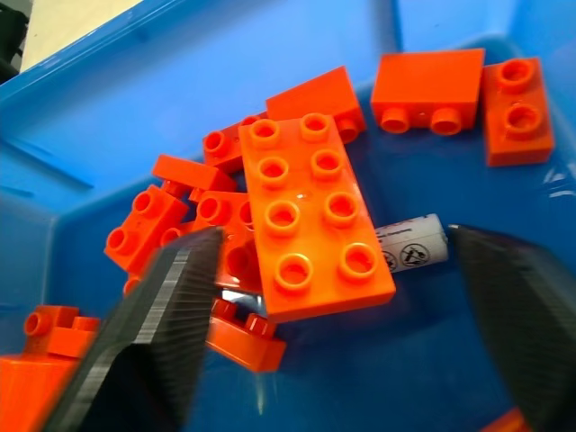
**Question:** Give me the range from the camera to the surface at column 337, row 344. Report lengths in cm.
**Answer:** ~10.6 centimeters.

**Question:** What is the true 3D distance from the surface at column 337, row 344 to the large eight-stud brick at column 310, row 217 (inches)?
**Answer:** ~1.7 inches.

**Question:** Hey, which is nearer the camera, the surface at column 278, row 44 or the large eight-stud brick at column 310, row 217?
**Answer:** The large eight-stud brick at column 310, row 217.

